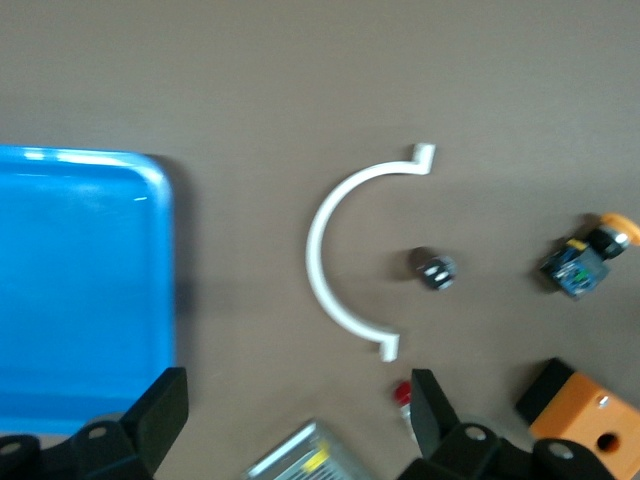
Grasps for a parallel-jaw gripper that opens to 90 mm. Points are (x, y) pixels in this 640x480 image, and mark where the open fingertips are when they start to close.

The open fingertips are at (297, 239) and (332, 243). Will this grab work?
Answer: Yes

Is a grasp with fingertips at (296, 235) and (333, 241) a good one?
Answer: Yes

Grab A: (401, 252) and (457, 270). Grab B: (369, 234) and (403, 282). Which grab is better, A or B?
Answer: A

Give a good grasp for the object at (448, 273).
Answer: [[411, 286], [447, 244]]

